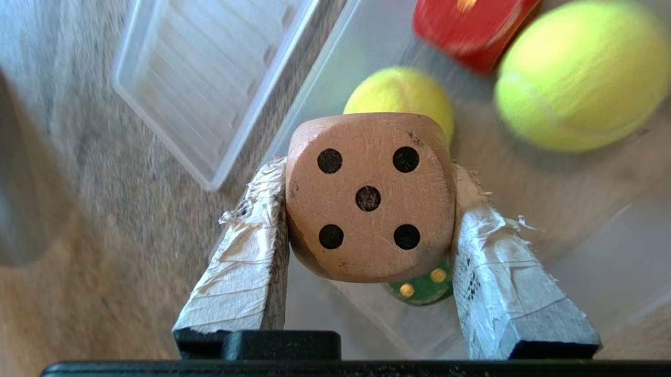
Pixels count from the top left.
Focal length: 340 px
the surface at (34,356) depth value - 72.9 cm
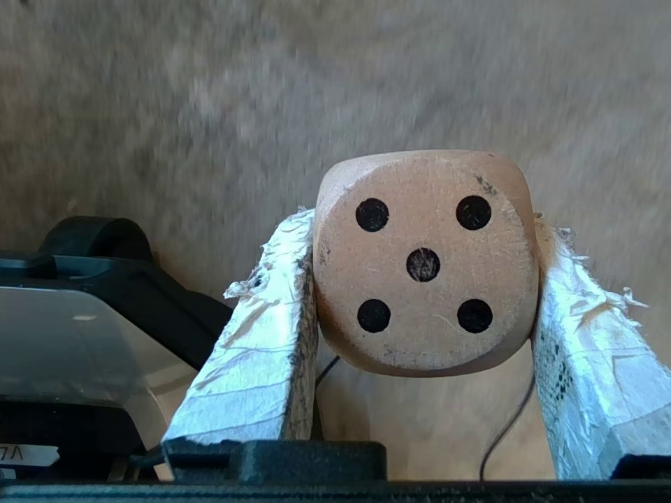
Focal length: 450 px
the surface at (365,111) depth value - 52.7 cm
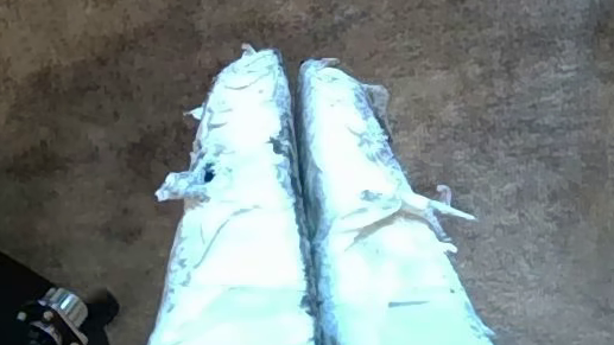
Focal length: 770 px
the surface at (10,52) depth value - 54.4 cm
